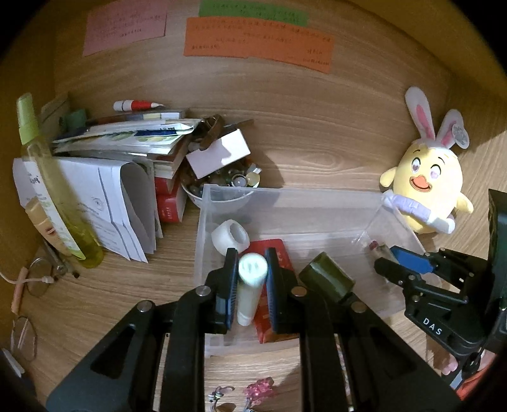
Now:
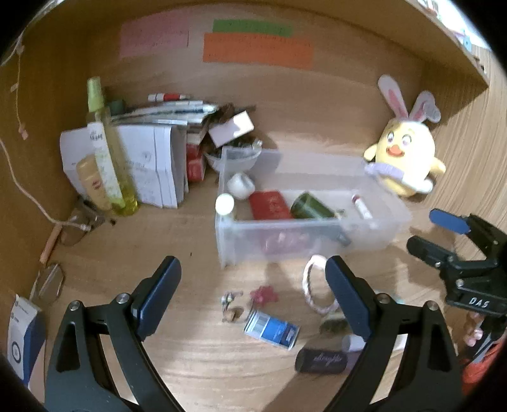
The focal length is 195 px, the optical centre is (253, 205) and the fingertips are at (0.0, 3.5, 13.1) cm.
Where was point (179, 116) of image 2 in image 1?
[141, 140]
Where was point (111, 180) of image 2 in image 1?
[62, 231]
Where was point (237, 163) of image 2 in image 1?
[224, 203]
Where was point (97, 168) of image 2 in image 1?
[45, 214]
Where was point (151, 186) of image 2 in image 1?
[112, 236]
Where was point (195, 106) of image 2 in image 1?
[165, 123]
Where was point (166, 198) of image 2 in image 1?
[132, 251]
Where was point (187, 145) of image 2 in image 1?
[156, 180]
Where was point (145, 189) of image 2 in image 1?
[106, 237]
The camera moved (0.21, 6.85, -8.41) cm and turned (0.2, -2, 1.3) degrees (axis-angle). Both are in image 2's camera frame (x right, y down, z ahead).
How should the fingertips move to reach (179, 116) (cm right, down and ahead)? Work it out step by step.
In image 1: (141, 140)
Lens distortion: too large to triangulate
Depth by eye ≈ 24.0 cm
Right of the camera ≈ -10.4 cm
Down from the camera ≈ -12.5 cm
Offset = (right, down, depth) - fingertips = (-10.4, -12.5, 24.0) - (0.0, 3.5, 13.1) = (-10.4, -16.0, 10.9) cm
Between the fingers? no
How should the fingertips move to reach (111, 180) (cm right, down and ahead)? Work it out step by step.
In image 1: (62, 231)
Lens distortion: too large to triangulate
Depth by eye ≈ 22.4 cm
Right of the camera ≈ -20.3 cm
Down from the camera ≈ -3.6 cm
Offset = (right, down, depth) - fingertips = (-20.3, -3.6, 22.4) - (0.0, 3.5, 13.1) = (-20.3, -7.1, 9.3) cm
Between the fingers? no
